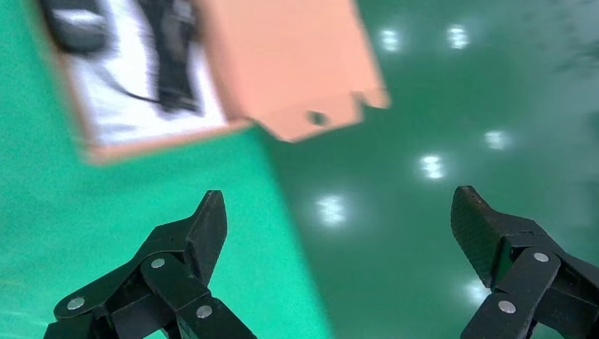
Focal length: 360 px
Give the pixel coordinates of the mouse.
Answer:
x=70, y=10
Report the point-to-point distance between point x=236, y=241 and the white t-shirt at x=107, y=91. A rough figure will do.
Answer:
I can't tell, because I don't see any white t-shirt.
